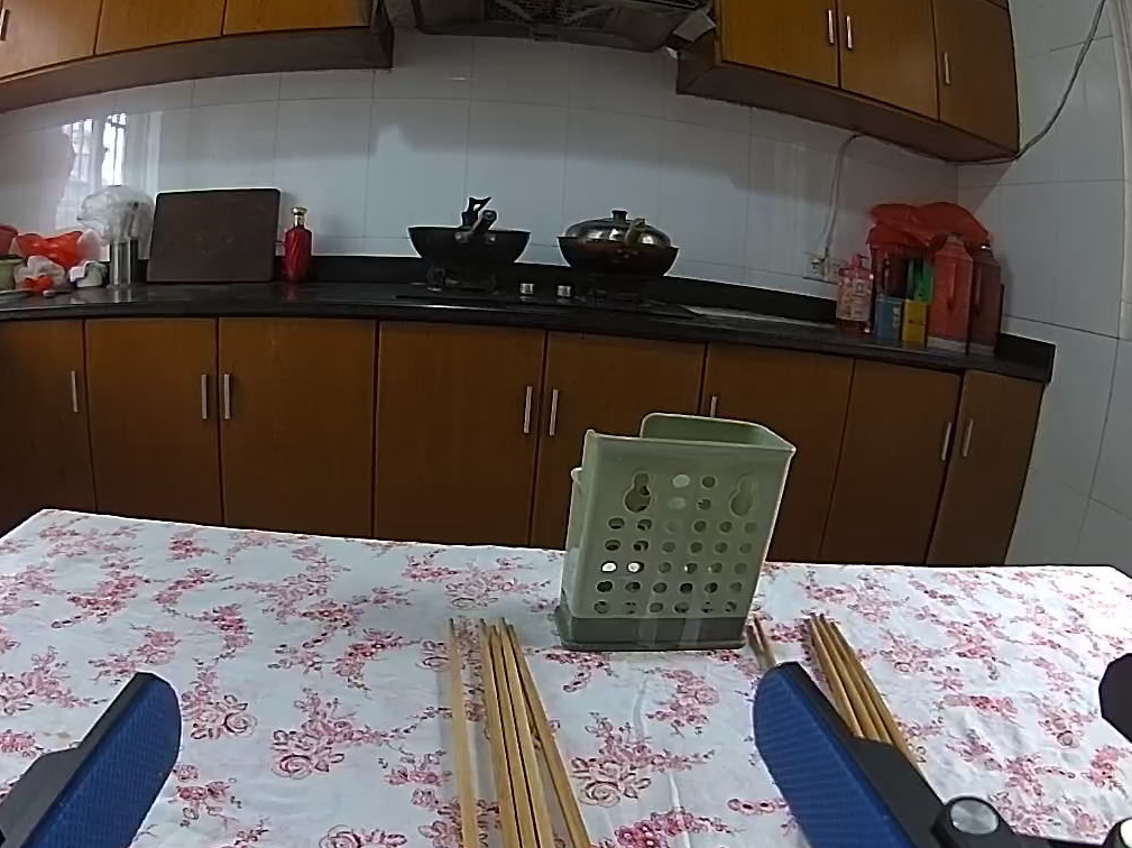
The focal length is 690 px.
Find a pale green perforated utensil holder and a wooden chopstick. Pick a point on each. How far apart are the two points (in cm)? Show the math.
Pale green perforated utensil holder: pixel (672, 509), depth ≈ 39.8 cm
Wooden chopstick: pixel (460, 721), depth ≈ 34.6 cm
Difference across the image ≈ 16.5 cm
Depth difference = 39.8 − 34.6 = 5.2 cm
Total distance = √(difference across the image² + depth difference²) = √(16.5² + 5.2²) = 17.3 cm
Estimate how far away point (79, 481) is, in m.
1.611
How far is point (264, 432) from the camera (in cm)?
157.2
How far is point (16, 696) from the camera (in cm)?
31.0
